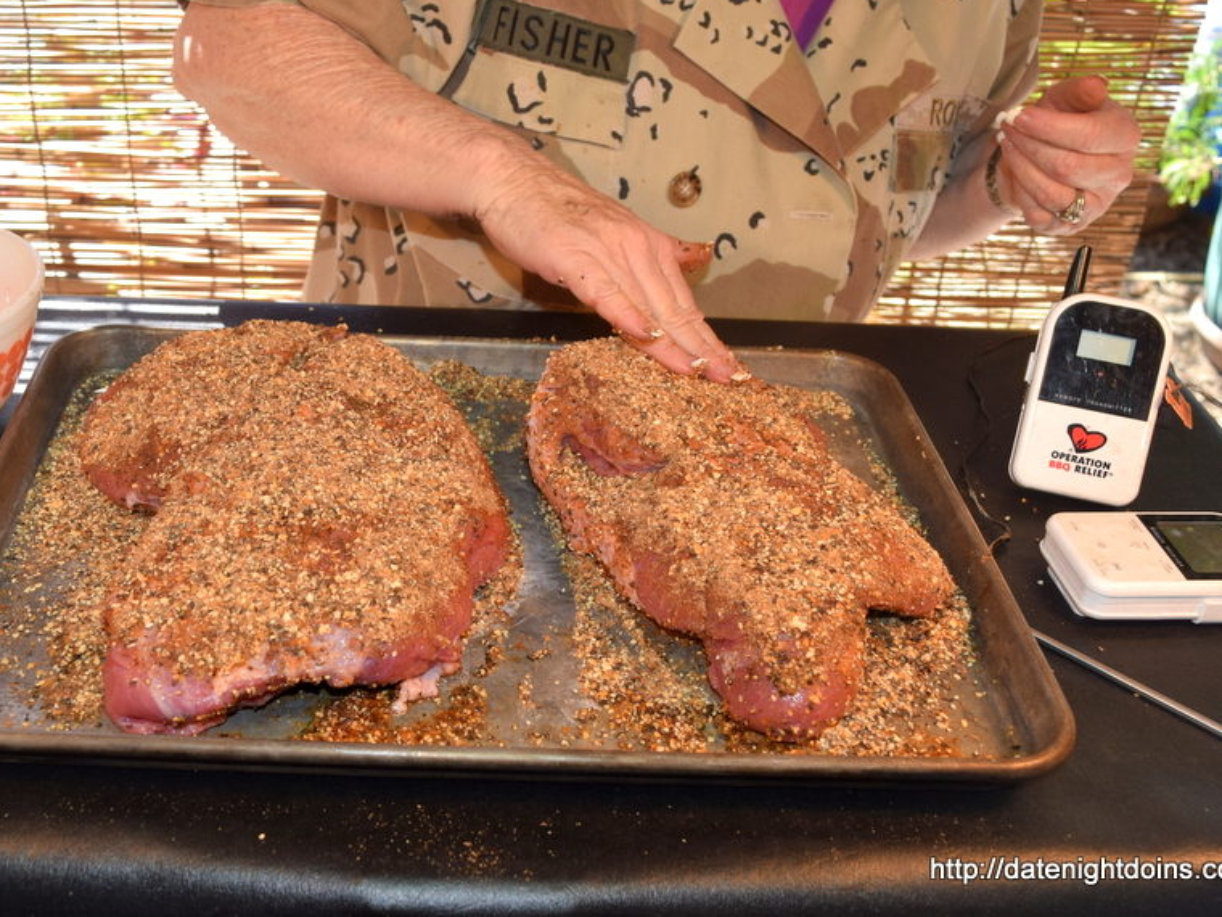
Can the hand, opened 100 mm, get around the seasoned raw meat at (287, 523)?
nope

How far is the metal baking sheet at (531, 631) from me, looking through this camera? No need to be exact.
roughly 638 mm

